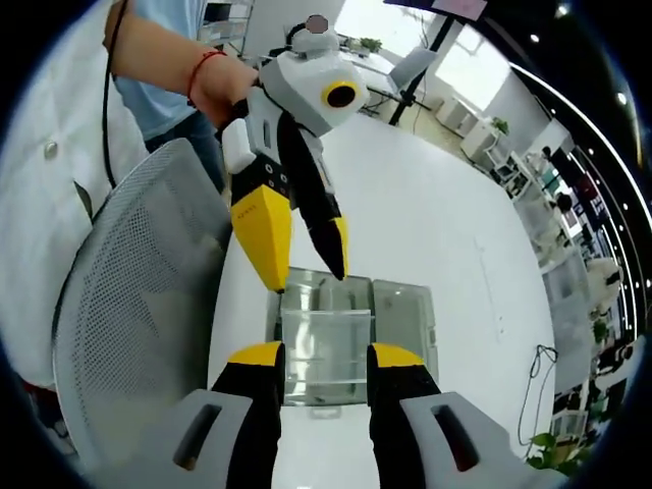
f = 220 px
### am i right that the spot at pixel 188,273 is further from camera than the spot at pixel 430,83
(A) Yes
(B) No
B

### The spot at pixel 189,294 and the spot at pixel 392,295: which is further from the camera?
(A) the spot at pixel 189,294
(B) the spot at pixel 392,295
B

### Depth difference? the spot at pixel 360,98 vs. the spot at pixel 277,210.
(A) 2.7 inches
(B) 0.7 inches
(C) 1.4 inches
C

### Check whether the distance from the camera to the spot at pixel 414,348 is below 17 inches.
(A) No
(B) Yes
B

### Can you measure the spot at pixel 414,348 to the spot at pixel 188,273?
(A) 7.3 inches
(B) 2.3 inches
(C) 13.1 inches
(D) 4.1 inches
C

